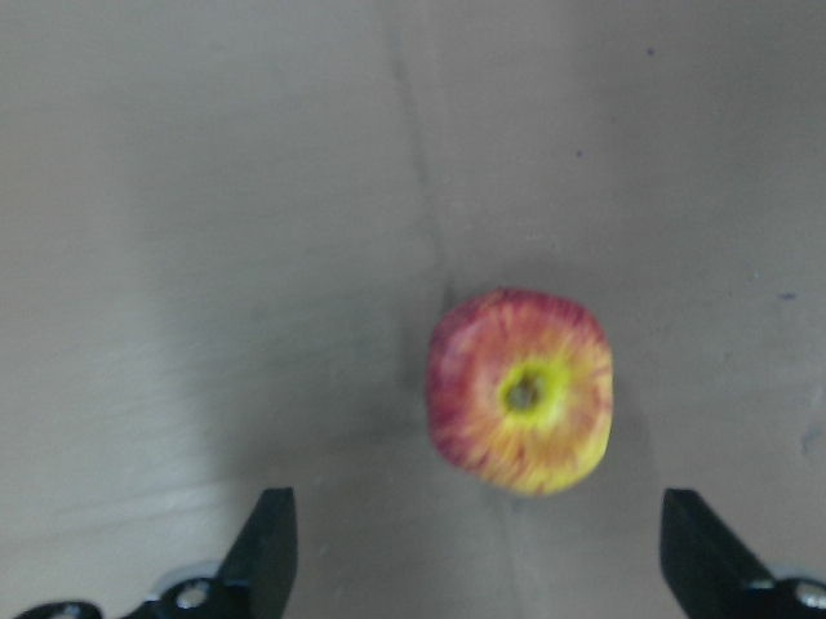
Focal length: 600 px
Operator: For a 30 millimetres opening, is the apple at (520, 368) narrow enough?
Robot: Nope
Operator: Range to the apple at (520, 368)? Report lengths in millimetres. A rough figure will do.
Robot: About 182 millimetres
